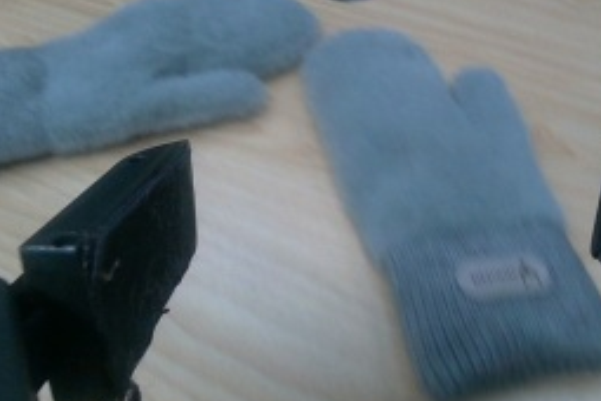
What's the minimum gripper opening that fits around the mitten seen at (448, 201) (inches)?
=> That'd be about 3.6 inches.
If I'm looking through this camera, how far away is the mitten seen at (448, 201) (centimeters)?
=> I'd say 22.2 centimeters.
